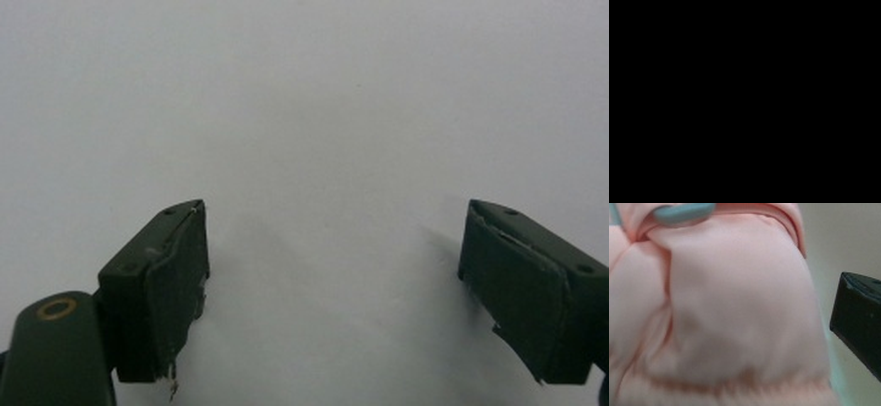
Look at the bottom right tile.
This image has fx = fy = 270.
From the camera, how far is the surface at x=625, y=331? 6.1 cm
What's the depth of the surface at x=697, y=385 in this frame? 6.3 cm
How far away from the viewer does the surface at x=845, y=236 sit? 18.9 cm
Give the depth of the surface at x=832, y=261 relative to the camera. 18.6 cm
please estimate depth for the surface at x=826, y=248 18.6 cm
